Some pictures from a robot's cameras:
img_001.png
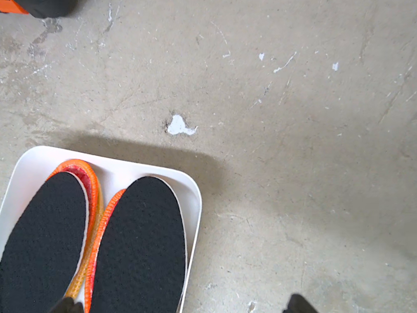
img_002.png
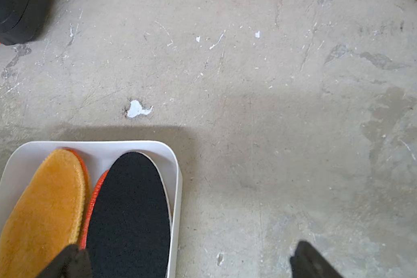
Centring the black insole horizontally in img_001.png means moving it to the right.
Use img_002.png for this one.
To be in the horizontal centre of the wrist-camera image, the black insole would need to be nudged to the right.
